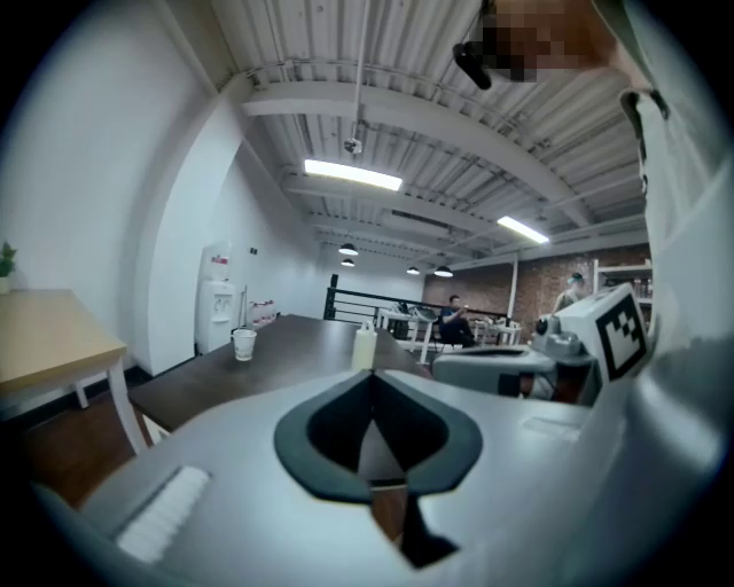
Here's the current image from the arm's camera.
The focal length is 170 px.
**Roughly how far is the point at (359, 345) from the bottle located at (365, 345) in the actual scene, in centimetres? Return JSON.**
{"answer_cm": 1.5}

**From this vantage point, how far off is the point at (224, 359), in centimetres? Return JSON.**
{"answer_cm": 44.1}

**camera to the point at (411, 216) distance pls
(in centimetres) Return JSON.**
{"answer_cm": 334.5}

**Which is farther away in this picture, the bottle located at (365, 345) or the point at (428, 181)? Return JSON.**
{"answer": "point at (428, 181)"}

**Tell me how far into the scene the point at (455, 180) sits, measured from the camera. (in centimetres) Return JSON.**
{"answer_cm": 217.6}

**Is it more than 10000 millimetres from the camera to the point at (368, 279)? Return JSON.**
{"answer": false}

